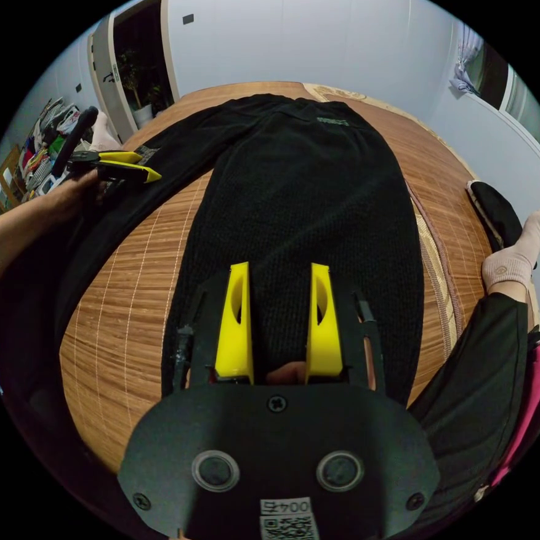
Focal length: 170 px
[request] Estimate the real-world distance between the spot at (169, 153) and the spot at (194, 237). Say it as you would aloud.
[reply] two hundred sixty millimetres
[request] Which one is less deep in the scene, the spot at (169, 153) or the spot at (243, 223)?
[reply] the spot at (243, 223)
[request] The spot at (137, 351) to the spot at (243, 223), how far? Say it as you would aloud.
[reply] two hundred one millimetres
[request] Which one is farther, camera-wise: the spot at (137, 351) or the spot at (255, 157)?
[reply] the spot at (255, 157)
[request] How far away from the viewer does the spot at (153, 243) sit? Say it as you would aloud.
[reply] two hundred fifteen millimetres
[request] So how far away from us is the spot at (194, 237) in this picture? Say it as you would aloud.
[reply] one hundred ninety-seven millimetres
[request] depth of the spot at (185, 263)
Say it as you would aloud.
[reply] one hundred eighty-four millimetres
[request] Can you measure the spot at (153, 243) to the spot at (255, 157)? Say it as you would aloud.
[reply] two hundred seventeen millimetres
